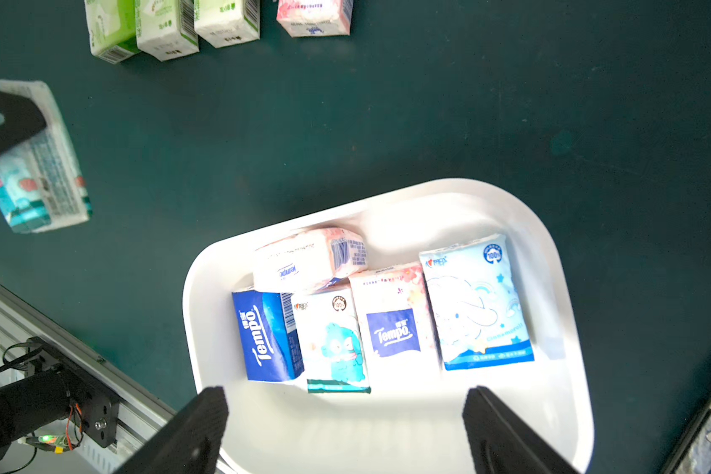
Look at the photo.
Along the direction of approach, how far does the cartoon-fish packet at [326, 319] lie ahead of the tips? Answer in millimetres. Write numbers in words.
One hundred six millimetres.
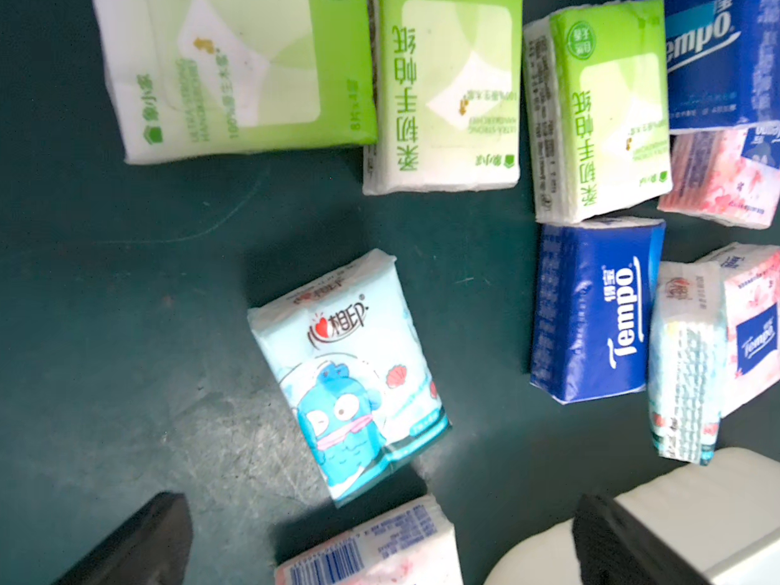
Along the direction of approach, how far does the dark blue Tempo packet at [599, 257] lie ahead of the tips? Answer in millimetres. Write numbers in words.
Ninety-four millimetres.
